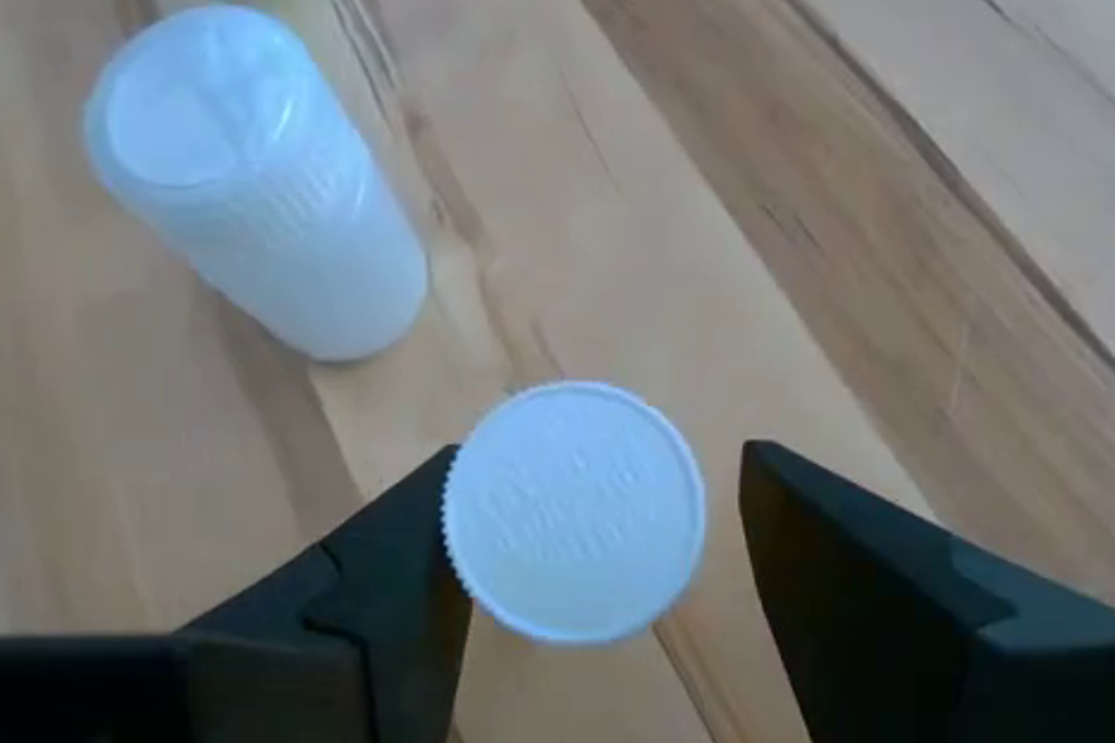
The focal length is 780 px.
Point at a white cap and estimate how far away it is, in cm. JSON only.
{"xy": [571, 498], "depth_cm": 7.4}
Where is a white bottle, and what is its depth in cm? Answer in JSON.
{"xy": [228, 149], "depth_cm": 9.4}
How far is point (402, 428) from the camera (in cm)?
14.5
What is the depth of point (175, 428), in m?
0.15
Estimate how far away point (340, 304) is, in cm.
12.7
